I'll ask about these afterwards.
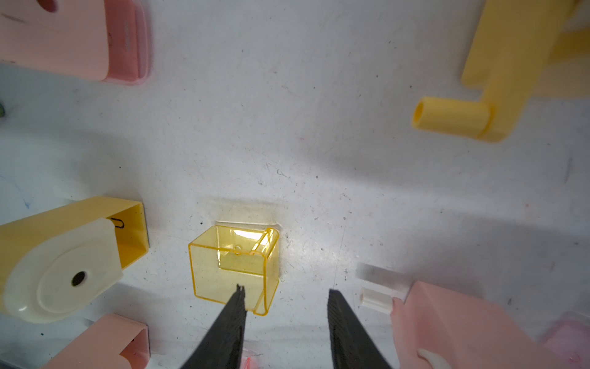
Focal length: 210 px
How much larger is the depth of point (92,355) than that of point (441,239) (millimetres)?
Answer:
46mm
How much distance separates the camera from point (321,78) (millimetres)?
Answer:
129mm
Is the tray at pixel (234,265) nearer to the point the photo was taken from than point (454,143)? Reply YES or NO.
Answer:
NO
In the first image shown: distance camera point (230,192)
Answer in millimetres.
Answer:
161mm
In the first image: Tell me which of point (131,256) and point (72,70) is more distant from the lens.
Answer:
point (131,256)
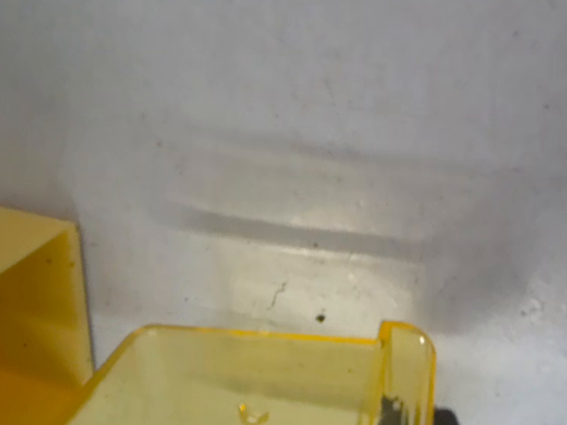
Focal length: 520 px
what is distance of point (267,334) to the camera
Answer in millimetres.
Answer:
113mm
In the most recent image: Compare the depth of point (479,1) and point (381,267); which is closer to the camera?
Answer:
point (479,1)
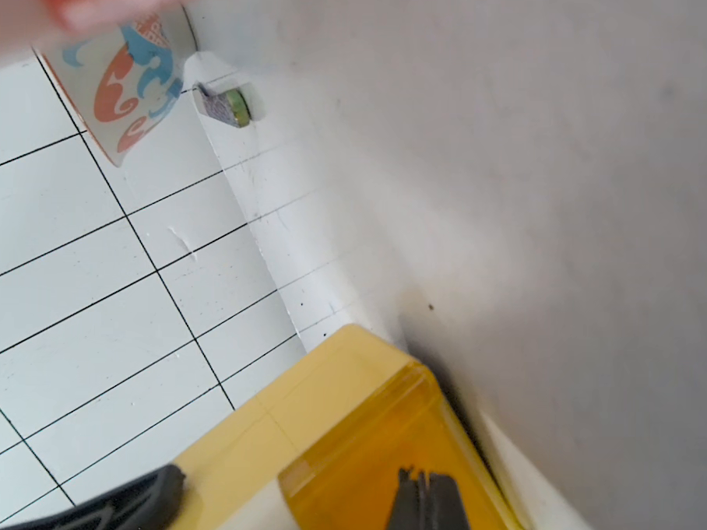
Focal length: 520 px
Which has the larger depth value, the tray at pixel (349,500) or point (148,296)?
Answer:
point (148,296)
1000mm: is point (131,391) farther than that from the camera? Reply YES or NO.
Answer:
NO
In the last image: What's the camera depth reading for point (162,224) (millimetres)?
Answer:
561mm
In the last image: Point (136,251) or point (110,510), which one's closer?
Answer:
point (110,510)
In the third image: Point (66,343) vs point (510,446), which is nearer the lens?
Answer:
point (510,446)
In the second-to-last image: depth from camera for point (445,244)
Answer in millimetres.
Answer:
99mm
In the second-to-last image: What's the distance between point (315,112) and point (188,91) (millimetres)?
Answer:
25mm
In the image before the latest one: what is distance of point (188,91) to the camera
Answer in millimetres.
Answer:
104mm
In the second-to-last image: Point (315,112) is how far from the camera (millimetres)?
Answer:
97mm
